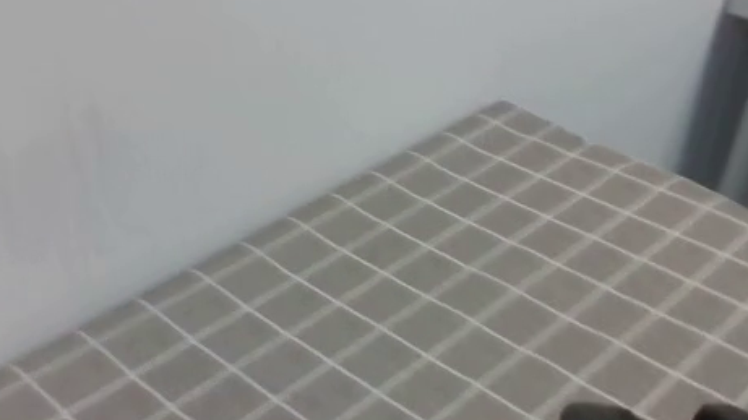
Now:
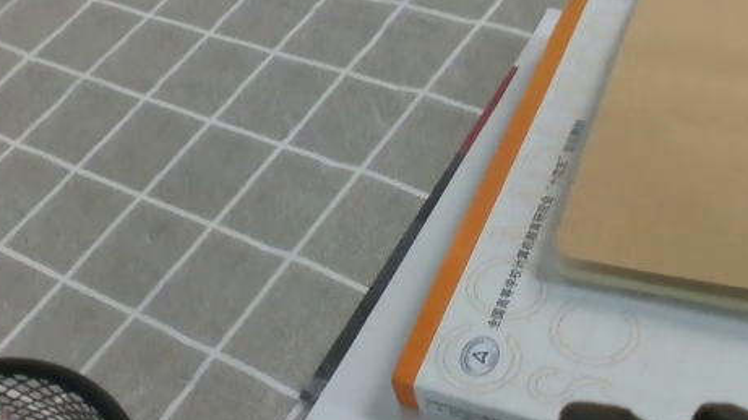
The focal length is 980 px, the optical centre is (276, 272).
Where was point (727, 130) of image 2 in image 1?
out of view
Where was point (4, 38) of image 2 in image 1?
[169, 315]
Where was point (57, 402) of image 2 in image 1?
out of view
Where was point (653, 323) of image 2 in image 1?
out of view
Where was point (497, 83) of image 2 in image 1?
out of view
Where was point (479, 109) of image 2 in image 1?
out of view
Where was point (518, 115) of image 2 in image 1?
out of view
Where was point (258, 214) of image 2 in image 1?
out of view
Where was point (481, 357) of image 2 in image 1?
out of view
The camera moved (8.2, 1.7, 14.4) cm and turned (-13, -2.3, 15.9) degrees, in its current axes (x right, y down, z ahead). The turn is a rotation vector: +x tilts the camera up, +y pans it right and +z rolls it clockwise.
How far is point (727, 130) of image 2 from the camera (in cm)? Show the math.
In image 1: out of view, so can't triangulate
Estimated depth ≈ 31.9 cm
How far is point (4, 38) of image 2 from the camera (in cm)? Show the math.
In image 1: (169, 315)
Lens distortion: small
Without the rotation = (169, 315) rotated by (13, 2.3, -15.9) degrees = (192, 116)
Parallax in x = 192 − 4 = 188 px
Pixels from centre = 192 − 276 = -84 px
Depth = (focal length × move right − pixels from centre × move ahead) / parallax = (980 × 8.2 − (-84) × 14.4) / 188 = (8036 − (-1209.6)) / 188 = 9245.6 / 188 = 49.2 cm
